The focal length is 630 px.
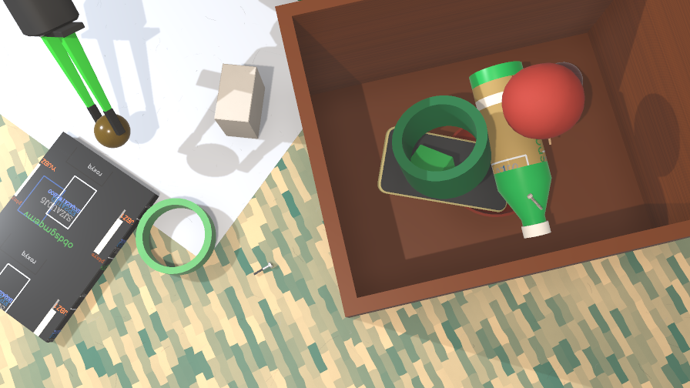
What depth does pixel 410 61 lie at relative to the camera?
777mm

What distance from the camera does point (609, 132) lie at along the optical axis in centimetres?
79.3

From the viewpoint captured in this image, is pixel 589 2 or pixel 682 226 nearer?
pixel 682 226

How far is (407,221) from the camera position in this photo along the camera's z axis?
777 millimetres

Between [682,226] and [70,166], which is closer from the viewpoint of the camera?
[682,226]

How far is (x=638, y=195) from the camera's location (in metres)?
0.777

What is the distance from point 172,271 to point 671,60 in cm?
60.0

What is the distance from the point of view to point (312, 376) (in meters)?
0.746

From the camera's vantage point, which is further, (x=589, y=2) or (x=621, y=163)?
(x=621, y=163)

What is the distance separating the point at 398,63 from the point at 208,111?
0.827 ft

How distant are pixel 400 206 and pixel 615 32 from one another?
33.0 centimetres

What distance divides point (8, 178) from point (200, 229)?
0.850ft

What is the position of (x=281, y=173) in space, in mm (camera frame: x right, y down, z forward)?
(-81, -26, 795)

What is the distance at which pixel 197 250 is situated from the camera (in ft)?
2.553

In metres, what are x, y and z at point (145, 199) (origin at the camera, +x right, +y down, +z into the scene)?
(-0.247, 0.006, 0.777)

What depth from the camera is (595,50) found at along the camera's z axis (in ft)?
2.654

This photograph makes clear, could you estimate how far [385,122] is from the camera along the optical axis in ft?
2.633
